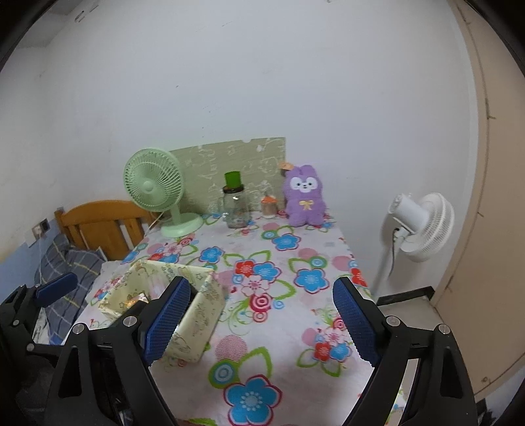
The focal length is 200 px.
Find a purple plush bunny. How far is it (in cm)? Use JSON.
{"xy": [303, 187], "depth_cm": 65.8}
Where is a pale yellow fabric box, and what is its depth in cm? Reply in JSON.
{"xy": [148, 277], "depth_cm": 40.4}
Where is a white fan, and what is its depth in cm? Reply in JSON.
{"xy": [427, 221], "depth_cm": 56.1}
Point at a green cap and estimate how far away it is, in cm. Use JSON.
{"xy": [232, 178], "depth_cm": 63.0}
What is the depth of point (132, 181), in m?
0.542
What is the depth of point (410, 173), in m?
0.686
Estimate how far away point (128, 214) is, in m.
0.819
